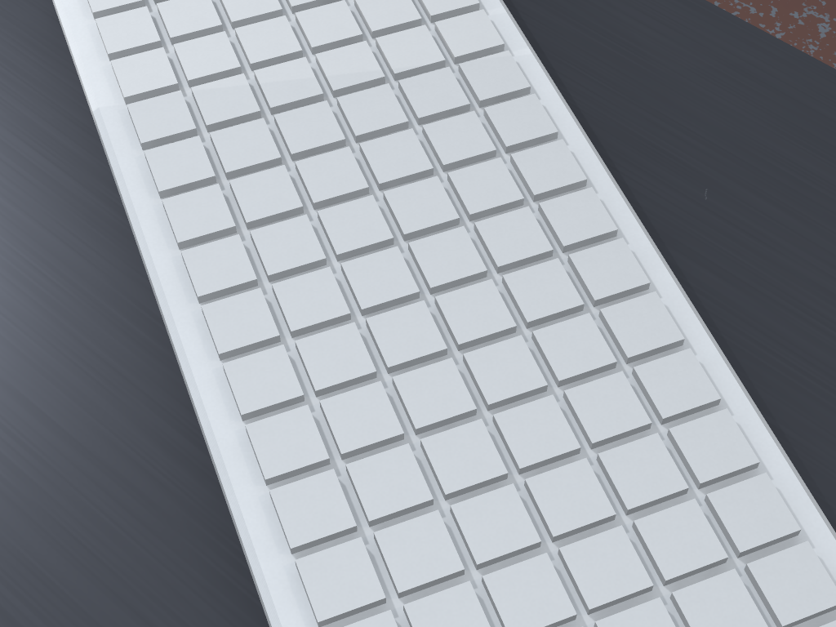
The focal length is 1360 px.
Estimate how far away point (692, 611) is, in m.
0.30
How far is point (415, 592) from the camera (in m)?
0.31
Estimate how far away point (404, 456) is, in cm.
32.4
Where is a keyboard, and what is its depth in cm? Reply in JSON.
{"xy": [434, 328], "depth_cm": 34.5}
